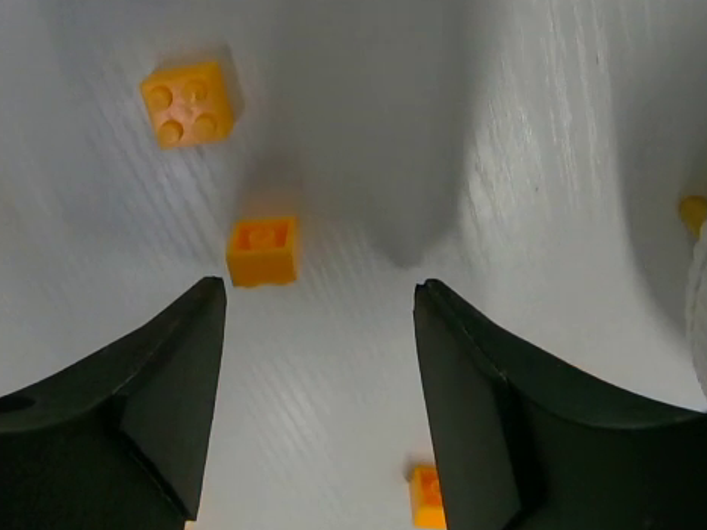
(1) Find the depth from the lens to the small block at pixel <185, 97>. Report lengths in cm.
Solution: 12.8 cm.
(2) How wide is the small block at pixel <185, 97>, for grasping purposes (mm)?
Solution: 18 mm.
